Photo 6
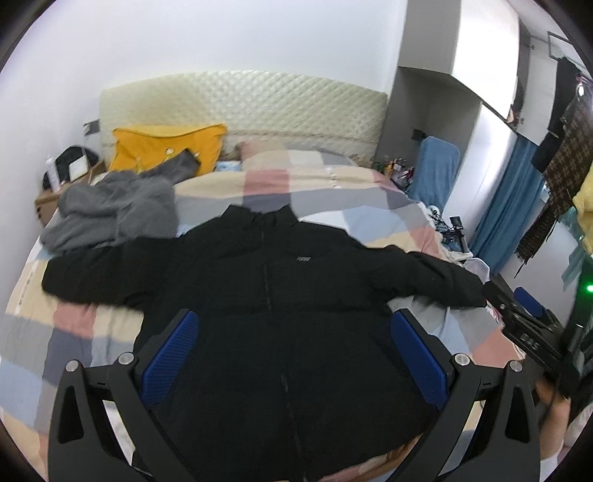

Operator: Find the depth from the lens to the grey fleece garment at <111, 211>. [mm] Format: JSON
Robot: {"result_mm": 564}
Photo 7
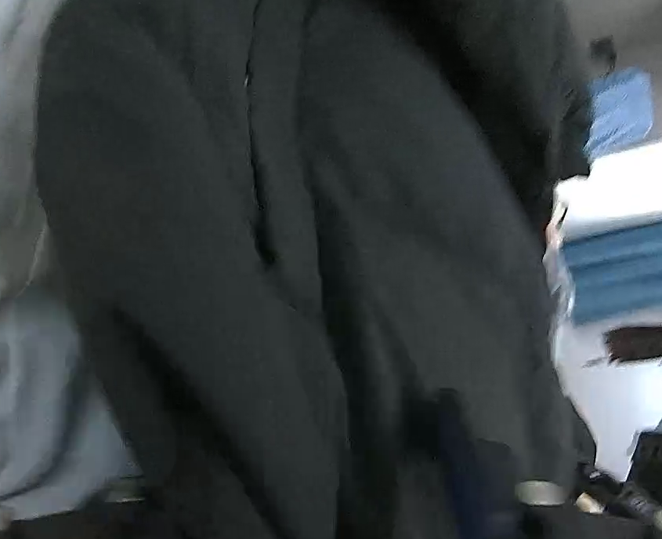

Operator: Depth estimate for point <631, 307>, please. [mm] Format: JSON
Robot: {"result_mm": 1909}
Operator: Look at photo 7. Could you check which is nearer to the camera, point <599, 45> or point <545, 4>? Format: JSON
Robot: {"result": "point <545, 4>"}
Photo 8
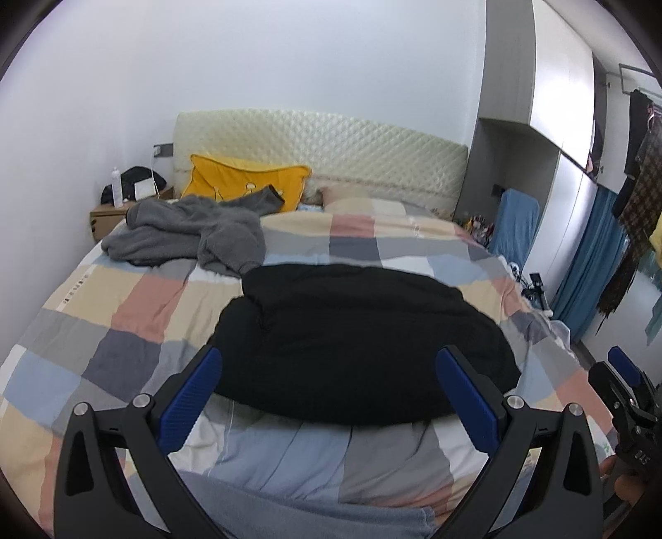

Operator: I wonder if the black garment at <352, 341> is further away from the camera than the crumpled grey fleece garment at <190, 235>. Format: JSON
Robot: {"result": false}
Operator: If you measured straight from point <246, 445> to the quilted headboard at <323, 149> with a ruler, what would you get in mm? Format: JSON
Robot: {"result_mm": 1292}
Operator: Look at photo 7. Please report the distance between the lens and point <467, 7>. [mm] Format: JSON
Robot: {"result_mm": 278}
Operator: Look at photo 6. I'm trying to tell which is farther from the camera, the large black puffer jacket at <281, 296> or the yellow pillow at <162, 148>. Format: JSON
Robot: {"result": "yellow pillow"}
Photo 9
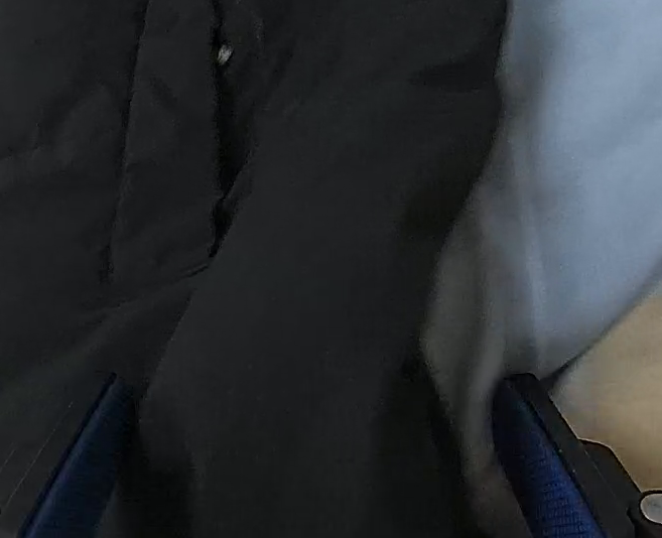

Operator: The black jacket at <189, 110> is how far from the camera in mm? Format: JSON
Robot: {"result_mm": 157}
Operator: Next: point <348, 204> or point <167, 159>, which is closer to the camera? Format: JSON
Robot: {"result": "point <348, 204>"}
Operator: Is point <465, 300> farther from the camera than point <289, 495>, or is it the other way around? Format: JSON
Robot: {"result": "point <465, 300>"}
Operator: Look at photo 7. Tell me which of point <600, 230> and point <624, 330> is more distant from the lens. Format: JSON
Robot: {"result": "point <600, 230>"}
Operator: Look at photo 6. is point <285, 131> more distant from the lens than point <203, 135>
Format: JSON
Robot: {"result": true}
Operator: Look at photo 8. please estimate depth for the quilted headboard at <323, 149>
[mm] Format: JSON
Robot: {"result_mm": 1222}
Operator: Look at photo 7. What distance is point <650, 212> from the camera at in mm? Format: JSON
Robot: {"result_mm": 1813}
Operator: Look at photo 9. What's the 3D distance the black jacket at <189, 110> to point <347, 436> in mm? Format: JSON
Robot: {"result_mm": 101}
